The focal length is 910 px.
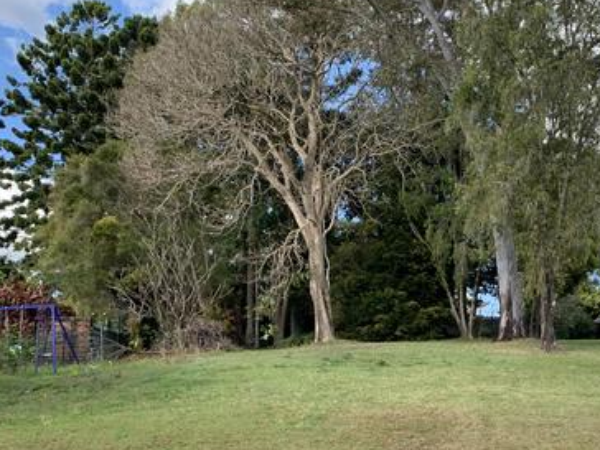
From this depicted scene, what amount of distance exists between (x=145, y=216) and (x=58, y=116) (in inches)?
585

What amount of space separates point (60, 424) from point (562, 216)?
1112 cm

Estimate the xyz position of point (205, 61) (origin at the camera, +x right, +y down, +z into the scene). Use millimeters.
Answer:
(-2958, -5119, 28991)

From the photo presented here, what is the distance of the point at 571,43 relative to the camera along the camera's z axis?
19143 millimetres

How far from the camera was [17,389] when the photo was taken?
16471mm

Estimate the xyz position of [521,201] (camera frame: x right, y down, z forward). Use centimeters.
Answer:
(464, -48, 1888)

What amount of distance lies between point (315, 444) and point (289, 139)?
2095 centimetres

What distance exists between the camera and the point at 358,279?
3414 centimetres

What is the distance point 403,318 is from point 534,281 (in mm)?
14491

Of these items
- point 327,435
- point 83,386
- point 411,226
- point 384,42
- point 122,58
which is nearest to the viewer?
point 327,435

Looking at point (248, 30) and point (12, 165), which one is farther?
point (12, 165)

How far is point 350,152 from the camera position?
30.6 metres

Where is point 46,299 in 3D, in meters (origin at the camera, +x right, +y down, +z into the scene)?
(-8.05, 2.37, 29.82)

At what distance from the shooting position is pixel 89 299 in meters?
31.1

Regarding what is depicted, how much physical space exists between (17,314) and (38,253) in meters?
12.2

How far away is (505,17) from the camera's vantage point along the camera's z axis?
1909 centimetres

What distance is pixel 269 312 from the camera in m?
31.7

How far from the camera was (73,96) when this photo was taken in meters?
43.3

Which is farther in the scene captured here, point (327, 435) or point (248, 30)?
point (248, 30)

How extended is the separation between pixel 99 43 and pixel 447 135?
71.5ft

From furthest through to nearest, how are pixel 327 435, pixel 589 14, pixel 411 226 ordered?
pixel 411 226
pixel 589 14
pixel 327 435

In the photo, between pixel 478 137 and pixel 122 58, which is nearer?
pixel 478 137

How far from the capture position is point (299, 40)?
28724mm
